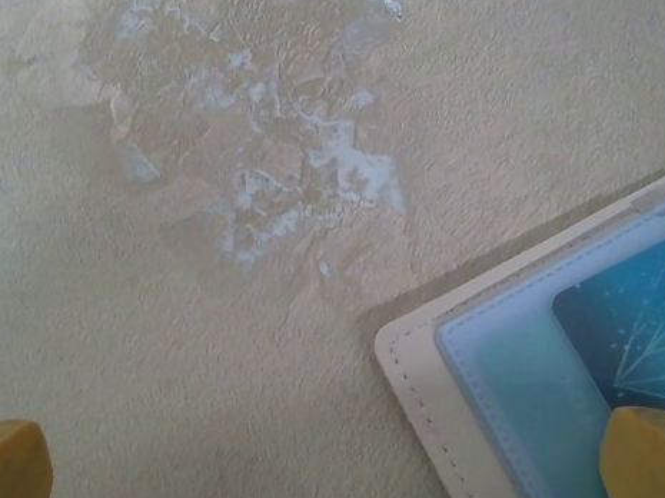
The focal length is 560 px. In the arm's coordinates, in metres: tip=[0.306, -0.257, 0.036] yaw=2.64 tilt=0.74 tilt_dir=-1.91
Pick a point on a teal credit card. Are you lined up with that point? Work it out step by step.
Teal credit card: pixel (655, 316)
Where the gripper would land if lowered vertically: (332, 429)
Gap right in the picture ≈ 0.061 m
Gap up in the picture ≈ 0.021 m
Picture right, in the arm's axes = (cos(yaw), sin(yaw)) = (cos(2.64), sin(2.64)) = (-0.877, 0.481)
Picture up, in the arm's axes = (-sin(yaw), cos(yaw)) = (-0.481, -0.877)
Move = gap right × picture right + gap up × picture up = 0.061 × (-0.877, 0.481) + 0.021 × (-0.481, -0.877) = (-0.064, 0.011) m
Goal = tip + move = (0.306, -0.257) + (-0.064, 0.011) = (0.242, -0.246) m
Distance to move = √((-0.064)² + 0.011²) = 0.065 m
Lined up (within 0.02 m)? 0.065 ≥ 0.02, so no
